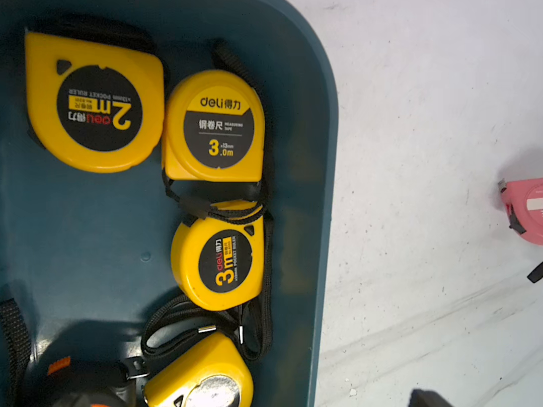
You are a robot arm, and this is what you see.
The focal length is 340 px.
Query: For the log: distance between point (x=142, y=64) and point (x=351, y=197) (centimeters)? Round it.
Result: 18 cm
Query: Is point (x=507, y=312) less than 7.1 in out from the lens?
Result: nope
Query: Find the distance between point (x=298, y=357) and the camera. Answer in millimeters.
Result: 193 mm
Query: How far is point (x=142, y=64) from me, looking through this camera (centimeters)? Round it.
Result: 15 cm
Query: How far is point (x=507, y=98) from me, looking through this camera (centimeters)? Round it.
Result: 35 cm
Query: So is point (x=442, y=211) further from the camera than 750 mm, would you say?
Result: nope
